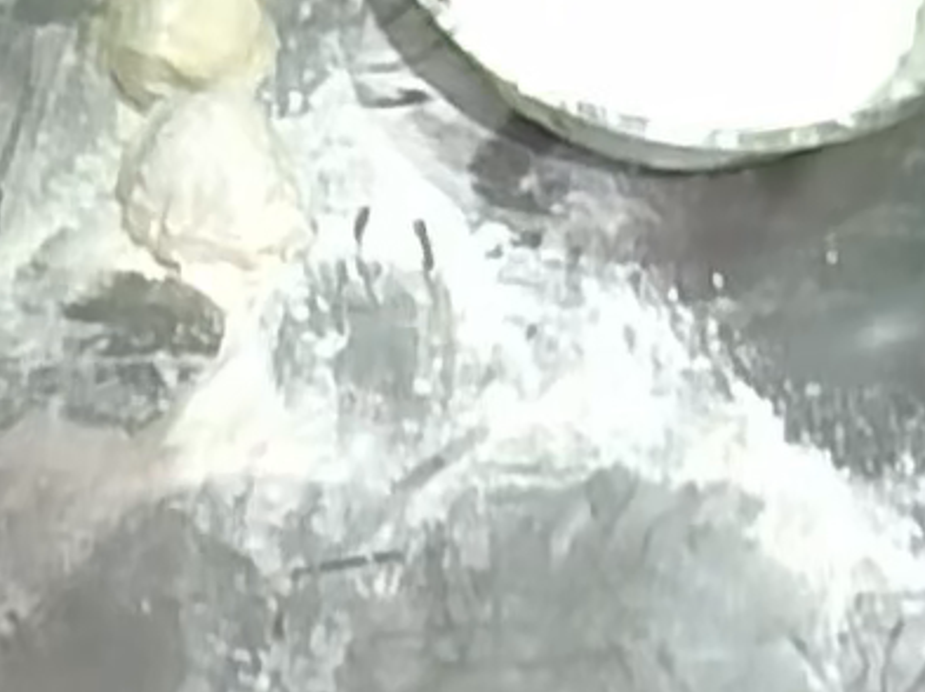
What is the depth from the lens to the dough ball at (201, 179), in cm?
64.8
